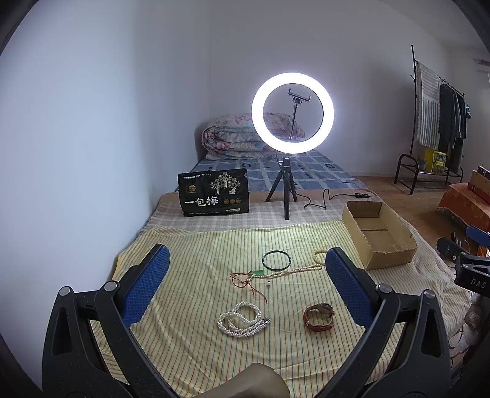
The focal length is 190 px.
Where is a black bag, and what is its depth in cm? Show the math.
Position in the image: (205, 192)
Opposite edges: (179, 195), (248, 190)
Size in pixels = √((248 - 179)² + (195 - 190)²) = 69 px
Actual size ≈ 23.5 cm
Distance from the camera = focal length · actual size / size in pixels = 190 · 23.5 / 69 = 64.7 cm
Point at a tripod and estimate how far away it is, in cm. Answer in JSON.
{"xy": [286, 176], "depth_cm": 62.4}
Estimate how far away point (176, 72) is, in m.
0.79
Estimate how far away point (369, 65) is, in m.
1.36
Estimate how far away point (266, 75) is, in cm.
150.5
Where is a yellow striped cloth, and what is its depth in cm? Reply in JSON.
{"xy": [177, 333], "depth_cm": 25.7}
